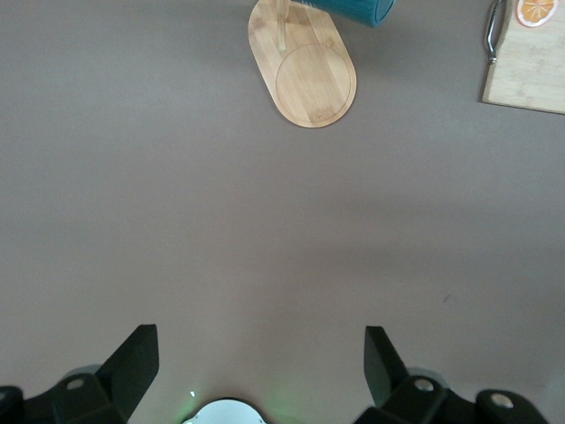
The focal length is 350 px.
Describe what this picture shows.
A view from above a plain grey surface, with a rounded wooden piece and a blue-green object at the top, a wooden board with an orange slice in the top right corner, and black gripper parts along the bottom edge.
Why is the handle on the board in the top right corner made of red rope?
It isn't red rope; the handle looks like shiny metal.
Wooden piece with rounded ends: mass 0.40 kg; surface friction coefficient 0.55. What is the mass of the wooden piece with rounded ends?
0.40 kg
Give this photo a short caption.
Wooden items on a grey surface
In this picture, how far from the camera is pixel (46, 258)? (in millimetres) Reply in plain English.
Measured from the camera, pixel (46, 258) is 620 mm away.
